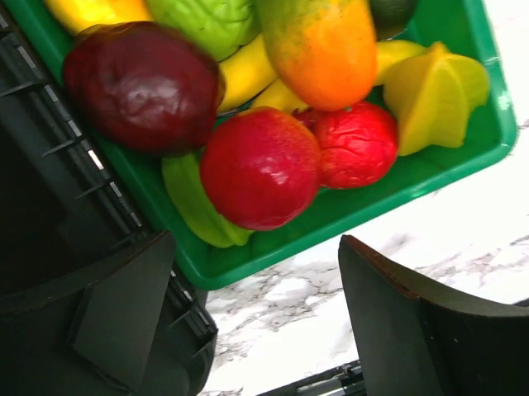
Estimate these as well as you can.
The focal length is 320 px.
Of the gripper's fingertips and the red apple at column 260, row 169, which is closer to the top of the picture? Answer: The red apple at column 260, row 169 is nearer the top of the picture than the gripper's fingertips.
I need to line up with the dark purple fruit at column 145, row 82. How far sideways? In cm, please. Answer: Probably 5.2 centimeters left.
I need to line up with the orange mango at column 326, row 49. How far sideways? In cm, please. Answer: Probably 3.7 centimeters right.
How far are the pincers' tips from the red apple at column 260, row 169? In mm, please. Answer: The gap is 41 millimeters.
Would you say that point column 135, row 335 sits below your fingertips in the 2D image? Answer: Yes.
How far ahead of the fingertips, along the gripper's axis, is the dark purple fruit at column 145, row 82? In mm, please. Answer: 62 millimeters in the pointing direction.
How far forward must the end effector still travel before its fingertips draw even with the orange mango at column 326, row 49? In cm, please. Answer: Looks like 8.5 centimeters.
